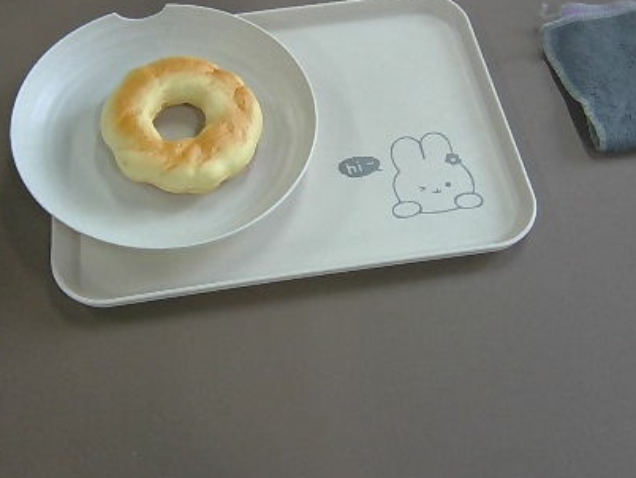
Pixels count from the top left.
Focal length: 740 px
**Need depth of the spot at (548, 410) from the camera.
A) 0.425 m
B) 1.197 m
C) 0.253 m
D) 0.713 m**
A)

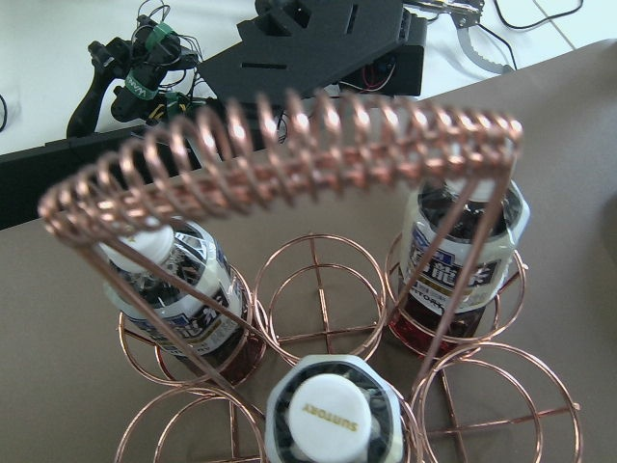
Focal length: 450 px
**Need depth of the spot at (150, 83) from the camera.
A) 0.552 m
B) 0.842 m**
A)

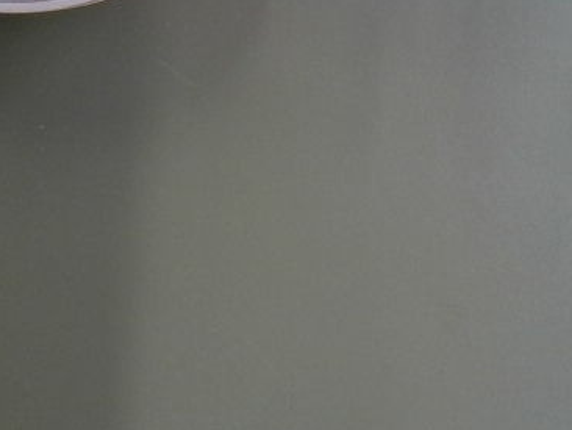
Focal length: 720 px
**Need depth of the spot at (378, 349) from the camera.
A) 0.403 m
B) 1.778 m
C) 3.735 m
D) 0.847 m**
A)

